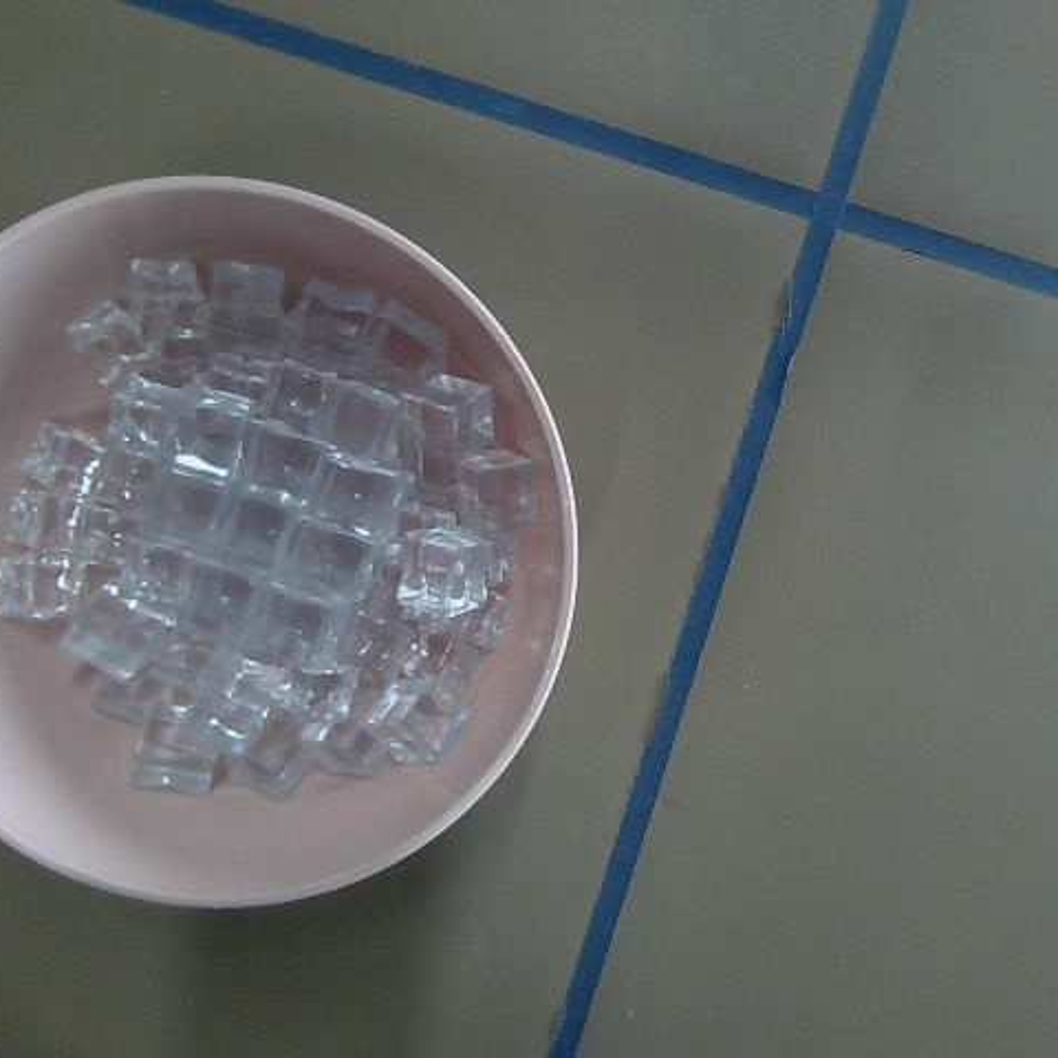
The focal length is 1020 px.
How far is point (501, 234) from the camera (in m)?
0.370
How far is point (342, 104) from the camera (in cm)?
36.6
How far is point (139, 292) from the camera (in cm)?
31.5
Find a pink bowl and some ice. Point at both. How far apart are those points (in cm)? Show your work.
Pink bowl: at (40, 761), depth ≈ 31.6 cm
Ice: at (65, 457), depth ≈ 33.0 cm
Gap across the image ≈ 9.6 cm
Depth gap = 33.0 - 31.6 = 1.4 cm
Total distance = sqrt(gap across the image^2 + depth gap^2) = sqrt(9.6^2 + 1.4^2) = 9.7 cm
